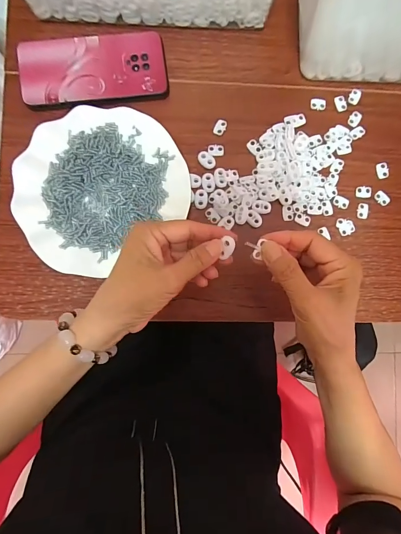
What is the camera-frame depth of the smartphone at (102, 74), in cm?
35.7
